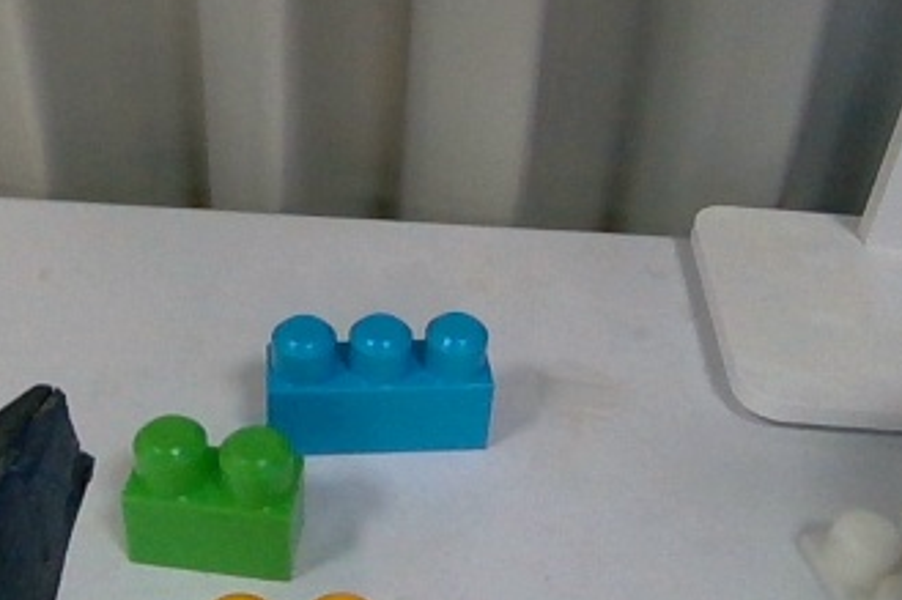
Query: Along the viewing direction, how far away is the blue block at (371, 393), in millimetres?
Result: Roughly 463 millimetres from the viewpoint.
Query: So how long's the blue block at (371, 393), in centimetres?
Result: around 9.5 centimetres
